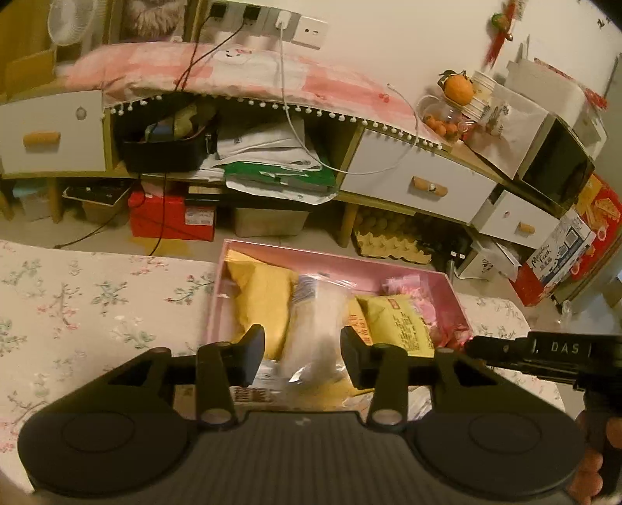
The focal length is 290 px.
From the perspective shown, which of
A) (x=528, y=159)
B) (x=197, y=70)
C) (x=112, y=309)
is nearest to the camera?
(x=112, y=309)

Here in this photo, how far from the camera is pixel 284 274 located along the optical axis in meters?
0.247

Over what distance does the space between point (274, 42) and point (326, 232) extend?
1.981 ft

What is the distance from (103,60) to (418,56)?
85.5 centimetres

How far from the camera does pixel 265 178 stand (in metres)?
0.580

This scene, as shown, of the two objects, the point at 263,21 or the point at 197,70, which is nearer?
the point at 197,70

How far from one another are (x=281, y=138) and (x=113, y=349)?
56.0 cm

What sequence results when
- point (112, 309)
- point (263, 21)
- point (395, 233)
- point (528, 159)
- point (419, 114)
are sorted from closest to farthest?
1. point (112, 309)
2. point (263, 21)
3. point (528, 159)
4. point (419, 114)
5. point (395, 233)

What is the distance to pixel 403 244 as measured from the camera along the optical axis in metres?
0.943

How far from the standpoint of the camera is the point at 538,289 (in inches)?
36.63

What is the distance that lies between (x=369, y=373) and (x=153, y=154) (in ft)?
1.974

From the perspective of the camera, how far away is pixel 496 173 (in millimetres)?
713

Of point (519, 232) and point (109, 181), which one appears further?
point (519, 232)

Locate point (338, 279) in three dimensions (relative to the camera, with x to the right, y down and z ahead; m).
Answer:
(0.039, 0.015, 0.310)

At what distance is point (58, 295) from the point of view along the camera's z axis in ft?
0.664

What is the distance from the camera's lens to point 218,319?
0.229 meters

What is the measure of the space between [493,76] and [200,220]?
1.081m

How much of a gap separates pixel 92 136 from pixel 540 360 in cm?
77.0

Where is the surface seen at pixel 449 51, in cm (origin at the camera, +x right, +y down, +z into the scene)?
(47.6, -68.8, 64.8)

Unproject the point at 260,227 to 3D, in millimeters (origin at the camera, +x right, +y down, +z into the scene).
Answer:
(-114, -104, 787)

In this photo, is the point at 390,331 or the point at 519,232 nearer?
the point at 390,331

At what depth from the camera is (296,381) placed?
0.586ft

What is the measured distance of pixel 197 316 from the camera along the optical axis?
0.803ft
